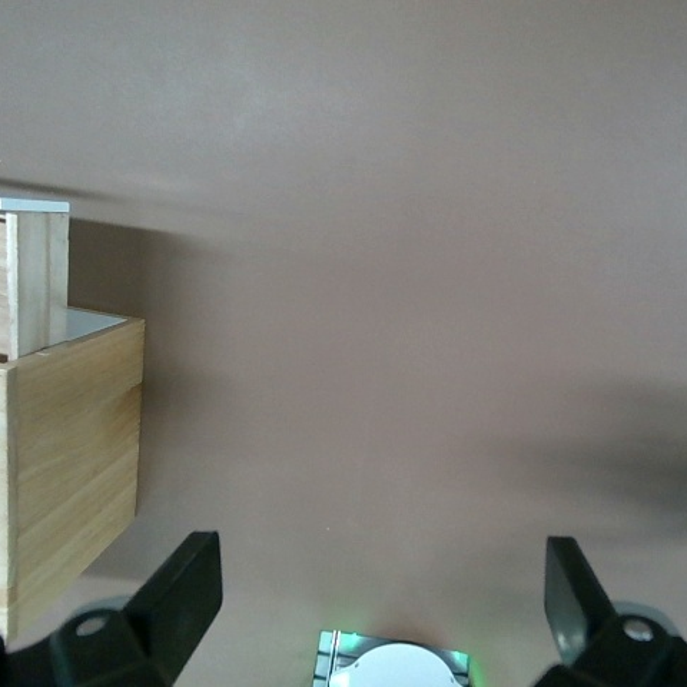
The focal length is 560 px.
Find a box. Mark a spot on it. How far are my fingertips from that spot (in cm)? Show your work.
Where the fingertips would meet: pixel (387, 547), depth ≈ 16.4 cm
Box: pixel (15, 236), depth ≈ 42.0 cm
Ahead = object depth - fingertip depth = 42.0 - 16.4 = 25.6 cm
Right of the fingertips ≈ -30.3 cm
Down from the fingertips ≈ -14.3 cm
Distance = √(ahead² + right² + down²) = √(25.6² + (-30.3)² + (-14.3)²) = 42.2 cm
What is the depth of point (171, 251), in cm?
59.8
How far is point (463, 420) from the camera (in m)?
0.64
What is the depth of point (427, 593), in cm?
69.4
